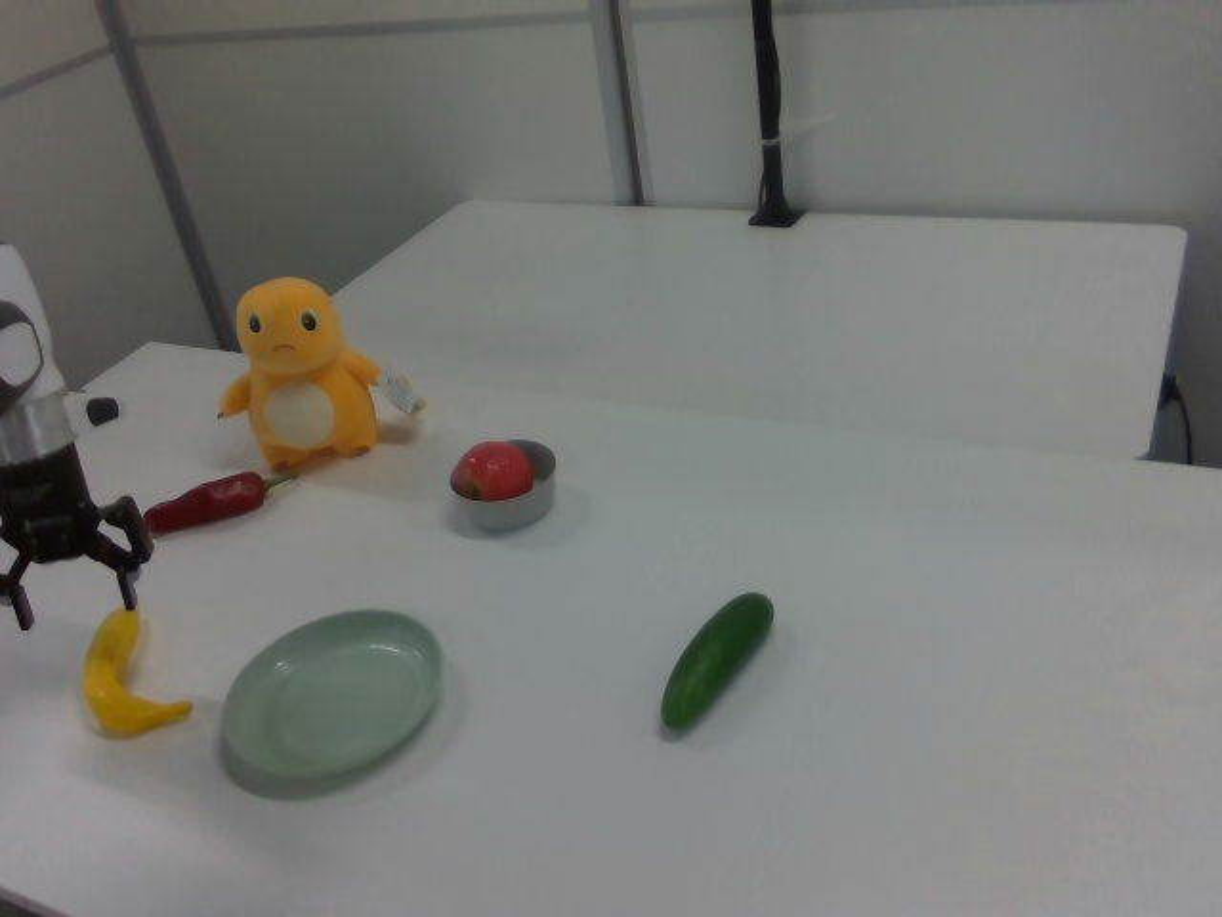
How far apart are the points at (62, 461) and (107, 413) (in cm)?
6.2
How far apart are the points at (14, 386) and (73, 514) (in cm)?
17.5
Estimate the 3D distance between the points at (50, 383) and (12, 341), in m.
0.090
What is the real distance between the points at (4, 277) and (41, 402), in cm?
10.7
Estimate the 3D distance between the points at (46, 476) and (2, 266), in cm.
18.1
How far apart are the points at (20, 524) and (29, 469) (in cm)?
6.7
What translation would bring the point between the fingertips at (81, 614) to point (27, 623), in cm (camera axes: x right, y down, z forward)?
-4.1, 0.7, -1.7
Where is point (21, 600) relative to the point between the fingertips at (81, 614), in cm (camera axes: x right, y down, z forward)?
-4.4, -1.5, -2.2
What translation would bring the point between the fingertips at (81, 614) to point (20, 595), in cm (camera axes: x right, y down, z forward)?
-4.5, -2.1, -2.4
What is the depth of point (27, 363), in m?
0.922
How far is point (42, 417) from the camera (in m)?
0.983
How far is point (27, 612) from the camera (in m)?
1.067
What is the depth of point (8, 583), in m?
1.044
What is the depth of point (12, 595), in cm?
105.2
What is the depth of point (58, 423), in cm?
99.6
